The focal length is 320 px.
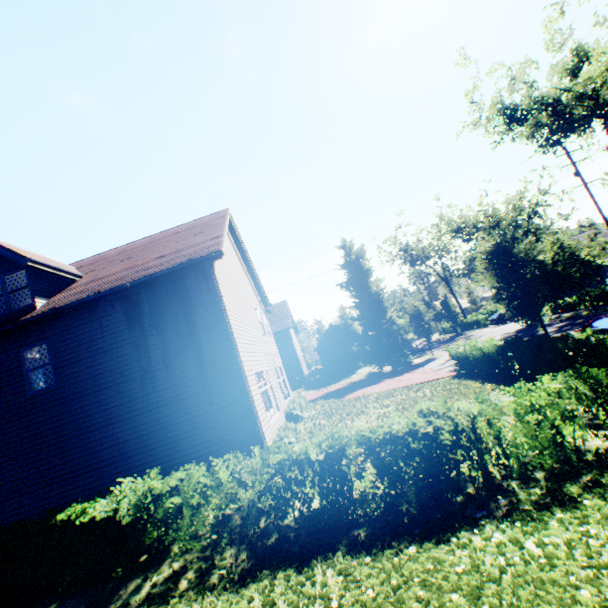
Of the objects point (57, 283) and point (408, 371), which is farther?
point (408, 371)

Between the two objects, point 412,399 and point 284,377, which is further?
point 284,377

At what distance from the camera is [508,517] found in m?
4.94

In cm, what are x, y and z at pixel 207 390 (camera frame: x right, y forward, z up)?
(-311, 1026, -279)

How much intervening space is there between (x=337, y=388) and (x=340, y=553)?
77.0 ft

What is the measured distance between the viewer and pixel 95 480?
32.8ft

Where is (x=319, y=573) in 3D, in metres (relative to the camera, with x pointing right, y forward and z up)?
(0.23, 4.62, -3.90)

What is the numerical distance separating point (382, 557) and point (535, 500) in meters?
2.65

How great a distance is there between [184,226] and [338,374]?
78.1 feet

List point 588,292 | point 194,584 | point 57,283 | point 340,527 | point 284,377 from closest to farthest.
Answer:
point 194,584 < point 340,527 < point 57,283 < point 284,377 < point 588,292

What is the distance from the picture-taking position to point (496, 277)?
54.3ft

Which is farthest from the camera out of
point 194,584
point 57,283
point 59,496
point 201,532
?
point 57,283

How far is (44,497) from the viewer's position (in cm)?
998

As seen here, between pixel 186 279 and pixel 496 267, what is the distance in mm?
15351

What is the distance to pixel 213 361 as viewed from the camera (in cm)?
1040

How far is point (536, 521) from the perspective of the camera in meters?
4.68

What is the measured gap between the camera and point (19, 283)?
42.5 ft

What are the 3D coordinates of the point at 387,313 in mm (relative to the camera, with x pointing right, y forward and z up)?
(8500, 32479, -997)

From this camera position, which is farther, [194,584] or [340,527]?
[340,527]

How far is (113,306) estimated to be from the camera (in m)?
10.9

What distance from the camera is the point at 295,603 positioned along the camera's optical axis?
4105mm

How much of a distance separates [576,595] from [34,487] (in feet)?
44.3

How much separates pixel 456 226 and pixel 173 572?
39.1m
